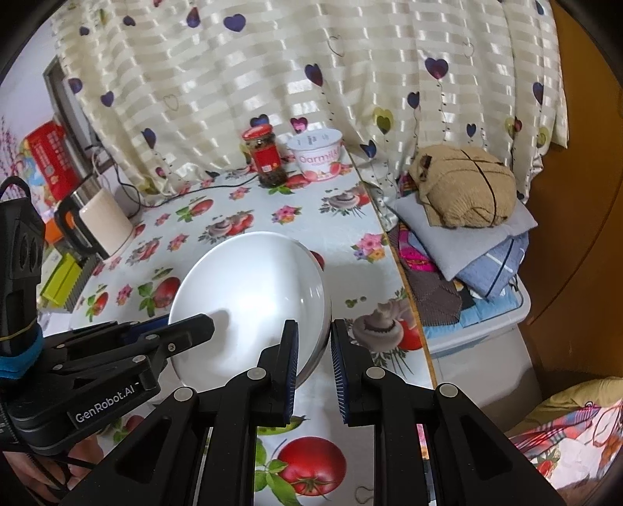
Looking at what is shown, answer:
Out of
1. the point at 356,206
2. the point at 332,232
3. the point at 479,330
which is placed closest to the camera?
the point at 332,232

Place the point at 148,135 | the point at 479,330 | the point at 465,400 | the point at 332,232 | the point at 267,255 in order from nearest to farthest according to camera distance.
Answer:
1. the point at 465,400
2. the point at 267,255
3. the point at 332,232
4. the point at 148,135
5. the point at 479,330

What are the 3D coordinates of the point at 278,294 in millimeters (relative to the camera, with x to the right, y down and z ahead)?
(-23, 22, 172)

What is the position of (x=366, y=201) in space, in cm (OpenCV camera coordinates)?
(9.4, -10.7, 38.9)

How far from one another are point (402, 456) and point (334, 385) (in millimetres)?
196

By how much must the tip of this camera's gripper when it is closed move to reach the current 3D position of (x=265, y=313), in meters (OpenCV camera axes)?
(-0.035, 0.000, 0.045)

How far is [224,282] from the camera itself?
6.73 inches

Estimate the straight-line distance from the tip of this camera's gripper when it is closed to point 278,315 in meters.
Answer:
0.048

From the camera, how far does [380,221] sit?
13.76 inches

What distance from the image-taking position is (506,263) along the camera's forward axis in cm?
44.6

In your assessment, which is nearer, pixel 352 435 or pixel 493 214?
pixel 352 435

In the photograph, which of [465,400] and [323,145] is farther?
[323,145]

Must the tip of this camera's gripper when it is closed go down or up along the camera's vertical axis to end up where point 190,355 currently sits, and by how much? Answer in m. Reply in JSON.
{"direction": "down", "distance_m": 0.025}

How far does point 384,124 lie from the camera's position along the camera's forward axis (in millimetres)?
517

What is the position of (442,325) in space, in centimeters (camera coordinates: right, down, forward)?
(32.3, 15.0, 51.3)

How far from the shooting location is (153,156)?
52.9cm

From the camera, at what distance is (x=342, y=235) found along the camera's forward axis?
0.357 metres

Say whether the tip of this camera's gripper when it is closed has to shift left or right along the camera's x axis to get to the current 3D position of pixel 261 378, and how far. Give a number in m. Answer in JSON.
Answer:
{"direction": "left", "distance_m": 0.018}

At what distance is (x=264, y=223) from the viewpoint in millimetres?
421

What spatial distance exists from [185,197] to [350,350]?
2.208 feet

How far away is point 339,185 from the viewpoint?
45.4 cm

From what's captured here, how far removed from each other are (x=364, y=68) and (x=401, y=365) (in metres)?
0.583

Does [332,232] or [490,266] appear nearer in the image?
[332,232]

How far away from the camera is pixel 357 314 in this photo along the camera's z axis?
26.8cm

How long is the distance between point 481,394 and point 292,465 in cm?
88.7

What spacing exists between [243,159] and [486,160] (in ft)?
2.139

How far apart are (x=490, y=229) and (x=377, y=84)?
0.445 metres
